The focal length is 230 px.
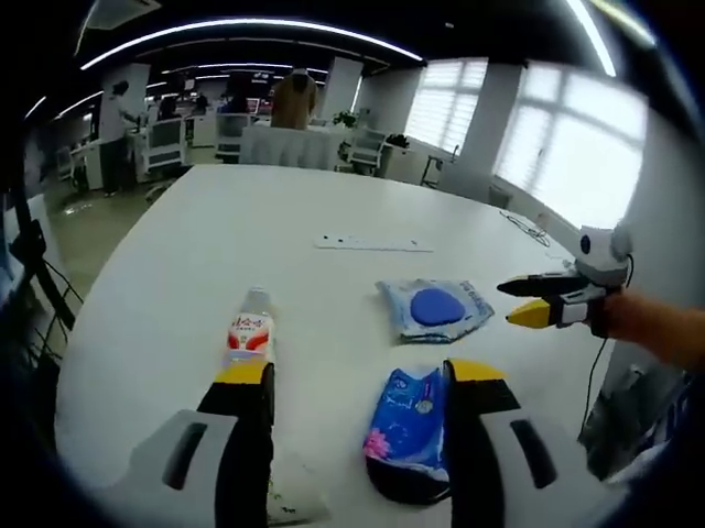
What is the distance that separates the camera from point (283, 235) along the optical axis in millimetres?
464

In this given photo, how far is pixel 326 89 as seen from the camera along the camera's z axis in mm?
4444

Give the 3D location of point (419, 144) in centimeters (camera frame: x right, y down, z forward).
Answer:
(105.8, -205.5, 361.5)

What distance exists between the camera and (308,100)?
207.6cm

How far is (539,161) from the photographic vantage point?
5.811 feet

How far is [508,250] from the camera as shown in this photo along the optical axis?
76.0 centimetres

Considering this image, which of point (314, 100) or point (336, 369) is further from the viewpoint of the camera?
point (314, 100)

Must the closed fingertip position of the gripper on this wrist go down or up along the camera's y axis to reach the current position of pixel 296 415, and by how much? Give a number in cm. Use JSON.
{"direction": "down", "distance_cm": 11.0}

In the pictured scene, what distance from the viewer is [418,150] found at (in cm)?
365.1

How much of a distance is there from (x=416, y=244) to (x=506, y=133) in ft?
8.765

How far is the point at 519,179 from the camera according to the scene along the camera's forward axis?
2058mm

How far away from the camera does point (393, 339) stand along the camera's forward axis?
0.317 m

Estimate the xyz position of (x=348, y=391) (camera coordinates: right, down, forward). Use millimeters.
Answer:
(-12, 149, 237)

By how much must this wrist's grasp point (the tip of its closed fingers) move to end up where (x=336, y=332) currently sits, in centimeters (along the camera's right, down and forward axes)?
(-2.8, 4.6, 17.9)

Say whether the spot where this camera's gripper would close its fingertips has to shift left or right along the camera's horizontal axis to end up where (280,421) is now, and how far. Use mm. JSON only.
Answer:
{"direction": "left", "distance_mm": 77}

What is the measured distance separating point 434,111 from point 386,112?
5.727ft

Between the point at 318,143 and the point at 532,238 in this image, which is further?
the point at 532,238

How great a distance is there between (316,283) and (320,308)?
0.055 m

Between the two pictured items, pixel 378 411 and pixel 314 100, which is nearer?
pixel 378 411

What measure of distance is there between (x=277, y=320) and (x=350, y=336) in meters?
0.102

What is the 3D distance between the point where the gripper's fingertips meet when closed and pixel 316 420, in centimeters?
14.3

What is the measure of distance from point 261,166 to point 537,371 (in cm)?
108.9

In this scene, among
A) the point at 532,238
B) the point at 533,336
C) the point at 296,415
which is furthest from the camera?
the point at 532,238

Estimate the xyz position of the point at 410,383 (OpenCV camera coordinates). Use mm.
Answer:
(60, 142, 239)

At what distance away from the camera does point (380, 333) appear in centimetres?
32.0

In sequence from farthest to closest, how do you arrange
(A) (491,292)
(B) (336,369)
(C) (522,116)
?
(C) (522,116), (A) (491,292), (B) (336,369)

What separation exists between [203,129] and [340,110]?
10.957 feet
